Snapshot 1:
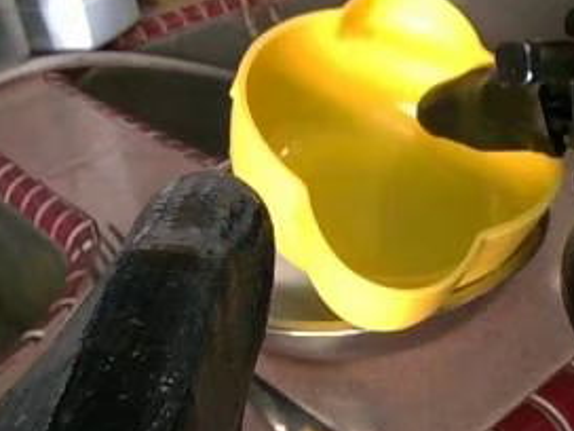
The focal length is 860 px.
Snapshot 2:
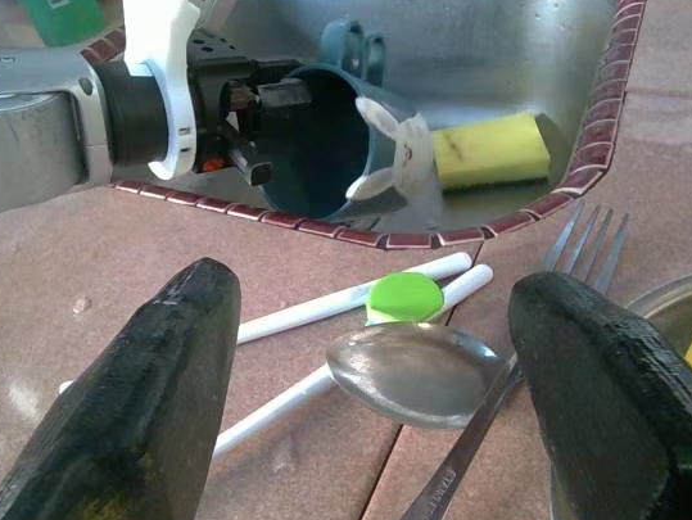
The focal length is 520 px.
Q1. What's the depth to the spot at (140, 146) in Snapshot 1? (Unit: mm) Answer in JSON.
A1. {"result_mm": 471}

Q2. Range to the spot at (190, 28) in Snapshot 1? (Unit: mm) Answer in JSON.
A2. {"result_mm": 690}

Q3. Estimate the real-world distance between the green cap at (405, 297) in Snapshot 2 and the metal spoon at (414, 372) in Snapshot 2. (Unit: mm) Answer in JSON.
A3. {"result_mm": 31}

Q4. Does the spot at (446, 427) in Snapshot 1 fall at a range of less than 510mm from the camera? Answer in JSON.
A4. {"result": true}

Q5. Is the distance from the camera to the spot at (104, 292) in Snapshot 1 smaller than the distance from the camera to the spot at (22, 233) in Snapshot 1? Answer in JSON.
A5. {"result": true}

